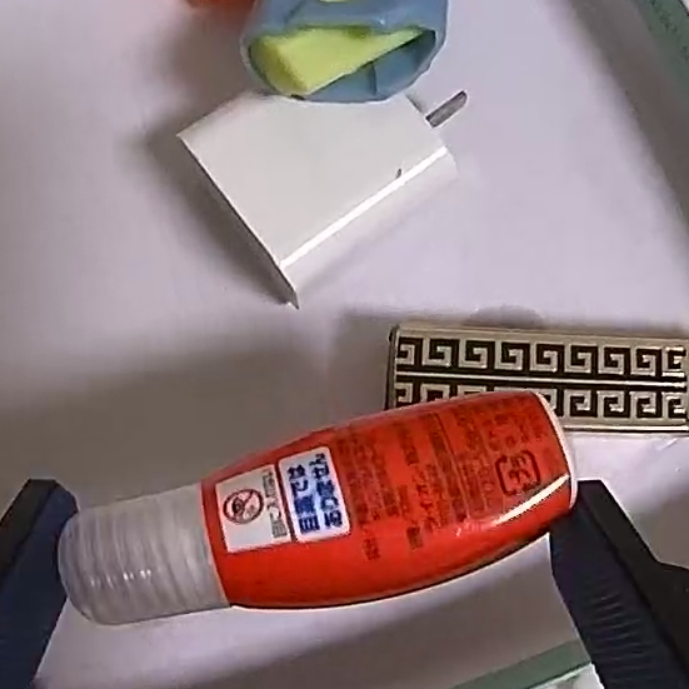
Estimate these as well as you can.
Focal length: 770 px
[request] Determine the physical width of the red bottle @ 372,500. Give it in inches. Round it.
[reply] About 1 inch.
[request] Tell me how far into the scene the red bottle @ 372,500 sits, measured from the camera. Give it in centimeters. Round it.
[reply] About 10 centimeters.
